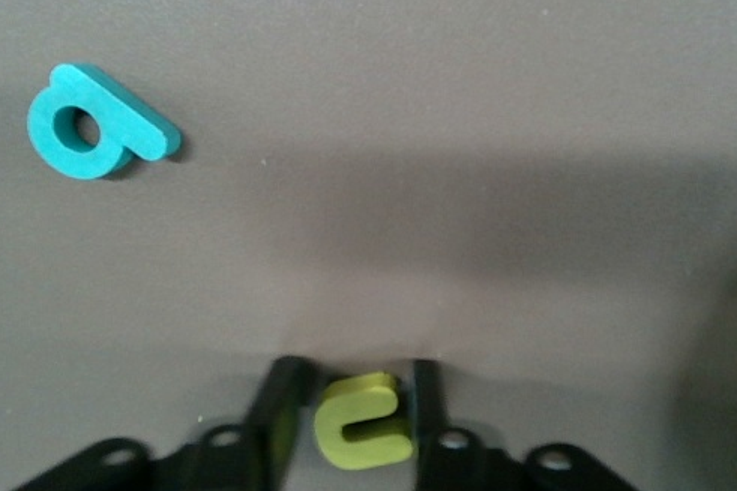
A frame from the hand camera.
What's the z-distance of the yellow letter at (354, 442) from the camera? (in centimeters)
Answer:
15.3 centimeters
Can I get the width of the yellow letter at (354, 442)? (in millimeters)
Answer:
20 millimeters
